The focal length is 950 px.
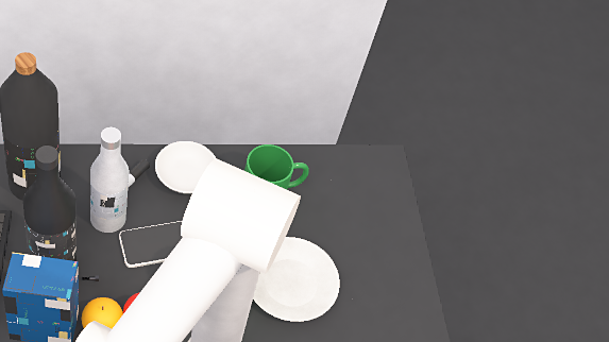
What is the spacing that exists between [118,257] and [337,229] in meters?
0.38

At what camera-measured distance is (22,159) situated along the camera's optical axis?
1485 mm

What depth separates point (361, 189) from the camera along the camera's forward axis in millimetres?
1729

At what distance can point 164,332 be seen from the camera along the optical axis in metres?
0.93

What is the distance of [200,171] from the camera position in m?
1.68

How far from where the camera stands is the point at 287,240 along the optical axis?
161.5 cm

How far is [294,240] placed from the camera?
1617 mm

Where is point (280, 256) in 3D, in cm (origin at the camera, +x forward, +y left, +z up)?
(160.7, 4.1, -14.4)

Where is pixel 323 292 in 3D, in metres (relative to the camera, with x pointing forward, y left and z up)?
(1.579, -0.031, -0.201)

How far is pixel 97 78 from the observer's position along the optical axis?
2007 mm

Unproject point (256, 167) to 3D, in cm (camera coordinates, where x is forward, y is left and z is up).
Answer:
(166.6, 8.4, 0.6)

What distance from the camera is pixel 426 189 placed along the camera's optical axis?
2.52 m

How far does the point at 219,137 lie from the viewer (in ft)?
7.34
